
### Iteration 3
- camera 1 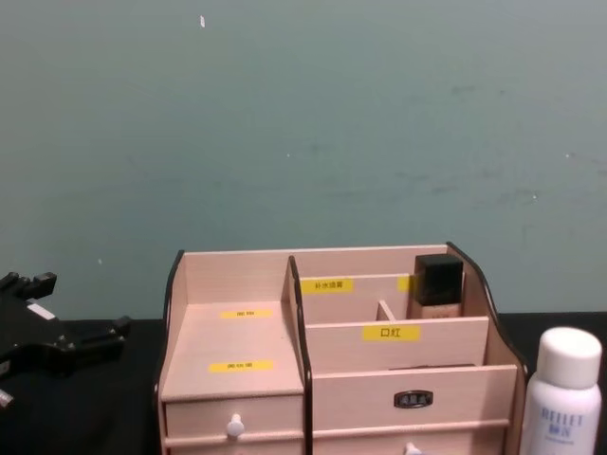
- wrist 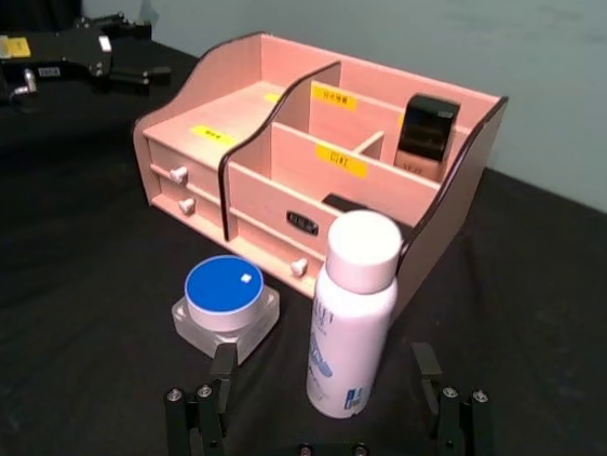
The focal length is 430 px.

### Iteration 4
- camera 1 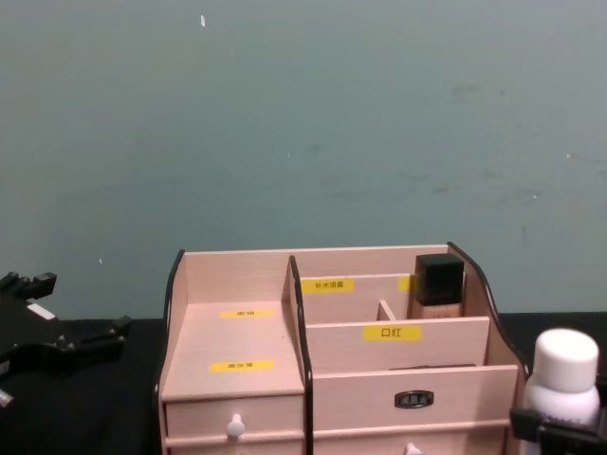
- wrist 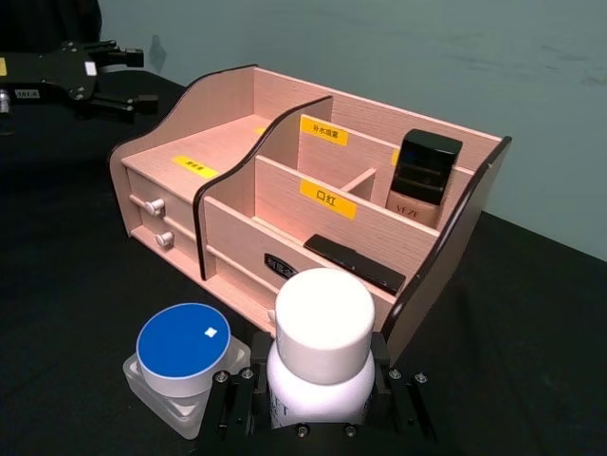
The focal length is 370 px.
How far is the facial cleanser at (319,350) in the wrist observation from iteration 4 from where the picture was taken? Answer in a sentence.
From where the picture was taken, the facial cleanser at (319,350) in the wrist observation from iteration 4 is about 4.4 in away.

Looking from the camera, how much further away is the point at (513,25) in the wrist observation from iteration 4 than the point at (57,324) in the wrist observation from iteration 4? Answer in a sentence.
From the viewpoint, the point at (513,25) in the wrist observation from iteration 4 is farther than the point at (57,324) in the wrist observation from iteration 4 by approximately 3.5 in.


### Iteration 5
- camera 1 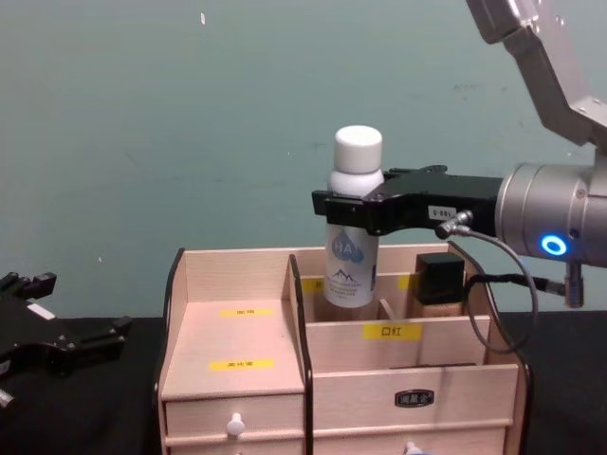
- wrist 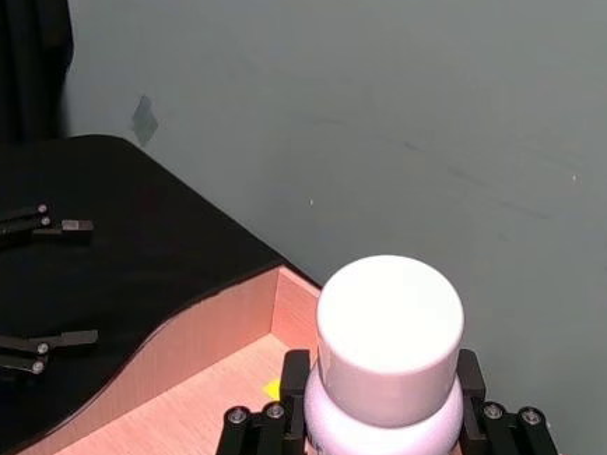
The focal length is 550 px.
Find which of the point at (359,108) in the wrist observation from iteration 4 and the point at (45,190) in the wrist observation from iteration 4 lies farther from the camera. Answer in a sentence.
Given the point at (359,108) in the wrist observation from iteration 4 and the point at (45,190) in the wrist observation from iteration 4, the farther one from the lens is the point at (45,190) in the wrist observation from iteration 4.

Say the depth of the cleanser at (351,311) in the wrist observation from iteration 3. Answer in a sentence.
The cleanser at (351,311) in the wrist observation from iteration 3 appears at a camera distance of 8.3 in.

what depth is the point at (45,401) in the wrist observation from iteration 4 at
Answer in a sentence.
The range from the camera to the point at (45,401) in the wrist observation from iteration 4 is 9.4 in.

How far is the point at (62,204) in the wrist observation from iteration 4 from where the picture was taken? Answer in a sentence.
The estimated depth of the point at (62,204) in the wrist observation from iteration 4 from the camera is 16.2 in.

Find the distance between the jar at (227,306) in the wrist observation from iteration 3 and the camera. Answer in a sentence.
Judging by eye, the jar at (227,306) in the wrist observation from iteration 3 is 11.0 in from the camera.

